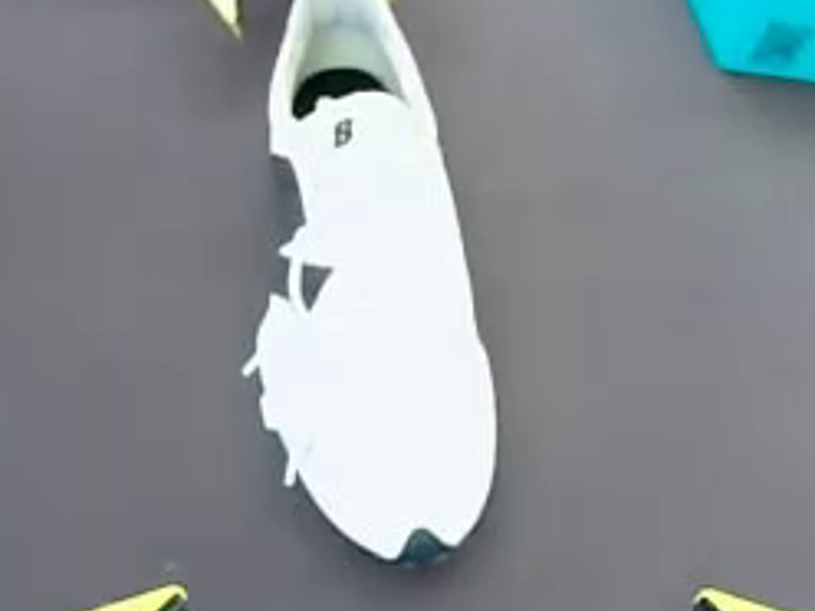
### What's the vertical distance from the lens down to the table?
0.35 m

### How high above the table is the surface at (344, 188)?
0.09 m

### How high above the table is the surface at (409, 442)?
0.07 m

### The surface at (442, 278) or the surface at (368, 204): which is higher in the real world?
The surface at (368, 204)

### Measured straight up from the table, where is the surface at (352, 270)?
0.08 m

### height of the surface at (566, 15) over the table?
0.00 m

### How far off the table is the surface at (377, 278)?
0.08 m

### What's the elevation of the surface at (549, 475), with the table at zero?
0.00 m

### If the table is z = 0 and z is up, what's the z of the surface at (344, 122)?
0.10 m

